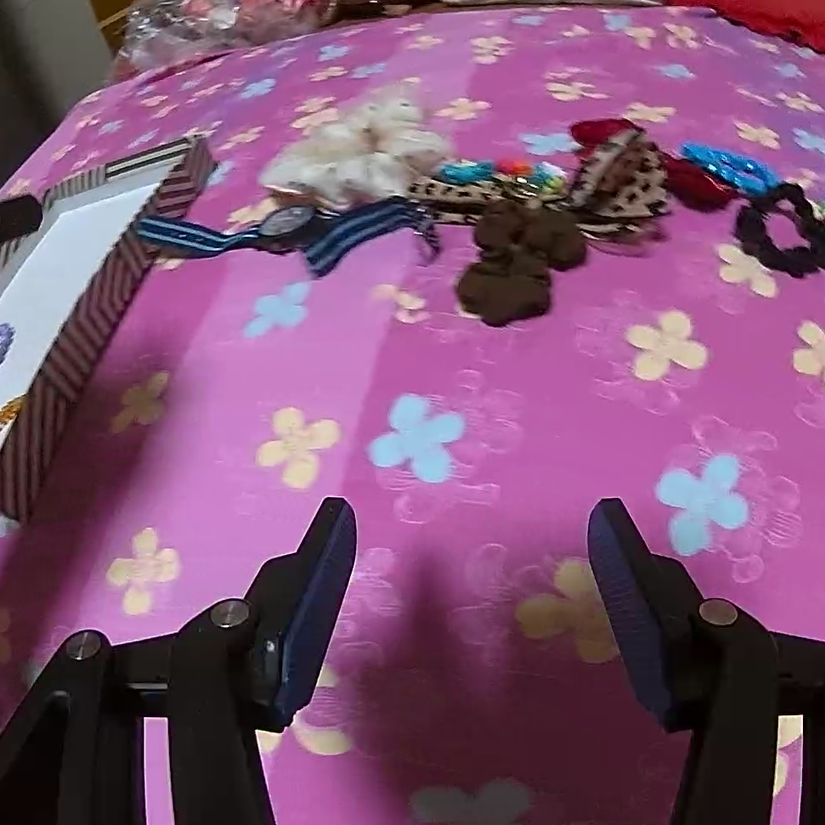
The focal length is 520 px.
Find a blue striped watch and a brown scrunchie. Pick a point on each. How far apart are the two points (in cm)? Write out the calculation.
Blue striped watch: at (324, 237), depth ≈ 27.5 cm
Brown scrunchie: at (522, 241), depth ≈ 24.4 cm
Difference across the image ≈ 10.6 cm
Depth difference = 27.5 - 24.4 = 3.1 cm
Total distance = sqrt(difference across the image^2 + depth difference^2) = sqrt(10.6^2 + 3.1^2) = 11.0 cm
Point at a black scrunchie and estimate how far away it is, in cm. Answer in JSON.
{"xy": [791, 261], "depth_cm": 23.4}
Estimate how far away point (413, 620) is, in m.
0.167
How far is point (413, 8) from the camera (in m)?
0.761
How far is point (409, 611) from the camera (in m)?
0.169
